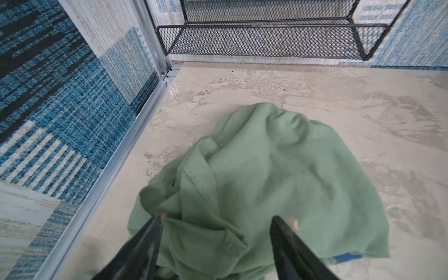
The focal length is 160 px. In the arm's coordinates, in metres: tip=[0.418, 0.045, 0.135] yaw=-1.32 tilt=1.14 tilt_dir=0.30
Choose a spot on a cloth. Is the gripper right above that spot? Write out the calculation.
Cloth: at (279, 174)
Going straight down, the gripper lands at: (219, 236)
Gap right in the picture ≈ 0.061 m
Gap up in the picture ≈ 0.050 m
Picture right, in the arm's axes = (cos(yaw), sin(yaw)) = (cos(-1.32), sin(-1.32)) = (0.248, -0.969)
Picture up, in the arm's axes = (-sin(yaw), cos(yaw)) = (0.969, 0.248)
Move = gap right * picture right + gap up * picture up = 0.061 * (0.248, -0.969) + 0.050 * (0.969, 0.248) = (0.064, -0.047) m
New position = tip + move = (0.418, 0.045) + (0.064, -0.047) = (0.482, -0.002) m
Distance to move = sqrt(0.064^2 + (-0.047)^2) = 0.079 m
Lined up (within 0.02 m)? 0.079 >= 0.02, so no
